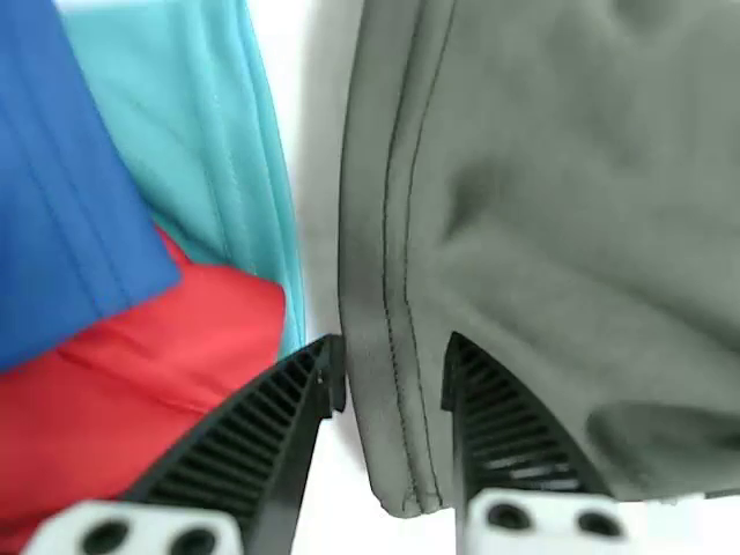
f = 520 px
For my depth test, please say which of the surface at (190, 246) and the surface at (176, 280) is the farther object. Tell me briefly.
That would be the surface at (190, 246).
Does the surface at (337, 212) appear closer to the camera than the surface at (570, 457) in this picture? (Y/N)
N
distance from the surface at (304, 219) to the surface at (72, 485)? Tell me briefly.
About 8.5 centimetres.
farther from camera: the surface at (280, 226) or the surface at (72, 485)? Tell me briefly.
That's the surface at (280, 226).
